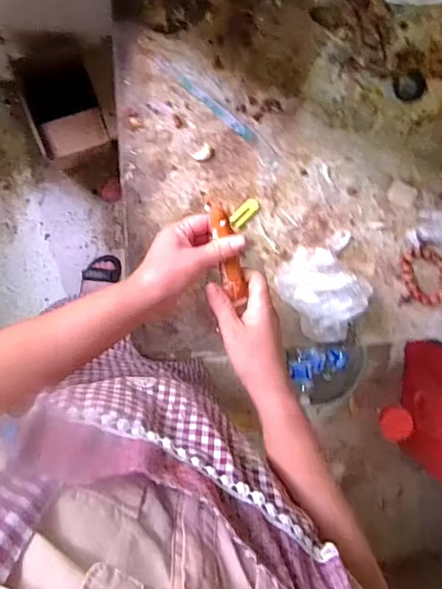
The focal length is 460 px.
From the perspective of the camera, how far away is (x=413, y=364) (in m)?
1.594

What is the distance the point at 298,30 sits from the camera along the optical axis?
60.5cm

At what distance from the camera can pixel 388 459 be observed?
1.677 metres

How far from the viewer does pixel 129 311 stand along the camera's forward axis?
0.418 meters

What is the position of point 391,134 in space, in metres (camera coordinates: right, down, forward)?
(0.241, -0.232, 0.673)

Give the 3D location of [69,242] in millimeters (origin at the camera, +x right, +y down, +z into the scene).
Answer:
(-444, -154, 1296)

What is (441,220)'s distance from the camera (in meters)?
0.699

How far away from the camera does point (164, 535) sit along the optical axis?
0.897 feet

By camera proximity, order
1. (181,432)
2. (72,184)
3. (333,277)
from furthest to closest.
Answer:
1. (72,184)
2. (333,277)
3. (181,432)

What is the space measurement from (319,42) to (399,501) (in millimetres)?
1606

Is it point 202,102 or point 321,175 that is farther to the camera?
point 321,175

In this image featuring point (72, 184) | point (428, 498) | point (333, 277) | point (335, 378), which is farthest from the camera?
point (428, 498)

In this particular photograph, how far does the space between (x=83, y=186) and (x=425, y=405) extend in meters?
1.219

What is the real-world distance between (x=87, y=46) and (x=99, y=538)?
940 mm

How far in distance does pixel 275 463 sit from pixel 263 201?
1.105 ft

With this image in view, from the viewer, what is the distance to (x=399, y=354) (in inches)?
65.60

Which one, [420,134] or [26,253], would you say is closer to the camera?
[420,134]

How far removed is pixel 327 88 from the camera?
0.630 meters

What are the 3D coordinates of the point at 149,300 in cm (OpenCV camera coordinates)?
(-6.7, 0.4, 42.3)

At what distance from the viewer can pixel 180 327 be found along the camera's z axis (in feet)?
2.131

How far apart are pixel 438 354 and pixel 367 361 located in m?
0.200

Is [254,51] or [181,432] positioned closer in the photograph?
[181,432]

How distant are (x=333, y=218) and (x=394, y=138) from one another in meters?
0.147
